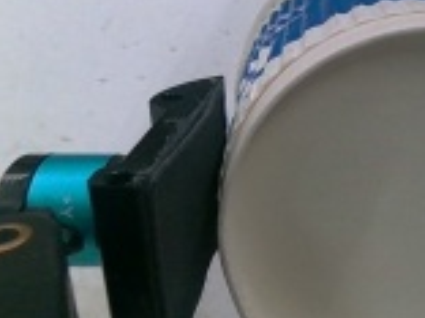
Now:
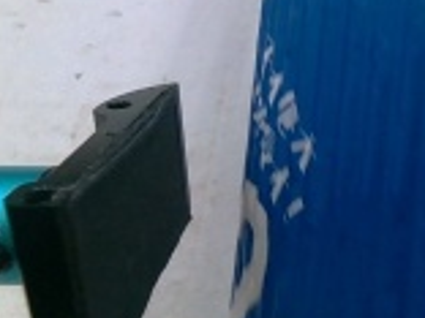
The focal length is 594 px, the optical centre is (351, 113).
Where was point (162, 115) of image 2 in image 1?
on the gripper
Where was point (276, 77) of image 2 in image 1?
moved
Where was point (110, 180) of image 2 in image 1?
on the gripper
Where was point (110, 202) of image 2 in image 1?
on the gripper
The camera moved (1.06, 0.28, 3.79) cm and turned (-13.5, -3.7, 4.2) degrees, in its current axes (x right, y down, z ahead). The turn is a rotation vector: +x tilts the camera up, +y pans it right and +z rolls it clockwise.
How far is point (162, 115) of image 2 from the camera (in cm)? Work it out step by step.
In image 1: it moves with the camera, so can't triangulate
Estimated depth ~ 9.5 cm
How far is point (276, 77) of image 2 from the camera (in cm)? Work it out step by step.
In image 1: it moved, so can't triangulate
Estimated depth ~ 8.2 cm
